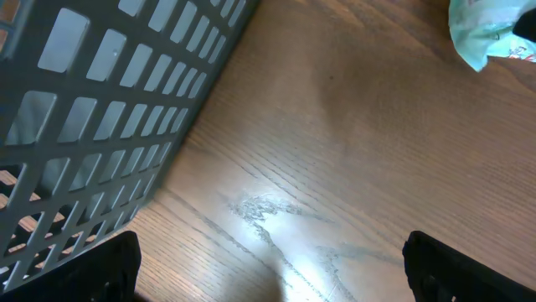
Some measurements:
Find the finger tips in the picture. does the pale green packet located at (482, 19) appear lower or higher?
higher
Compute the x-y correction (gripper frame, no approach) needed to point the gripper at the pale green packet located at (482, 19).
right: 16.8 cm; up: 7.2 cm
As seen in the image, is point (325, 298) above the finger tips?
nope
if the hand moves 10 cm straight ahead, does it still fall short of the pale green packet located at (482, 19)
yep
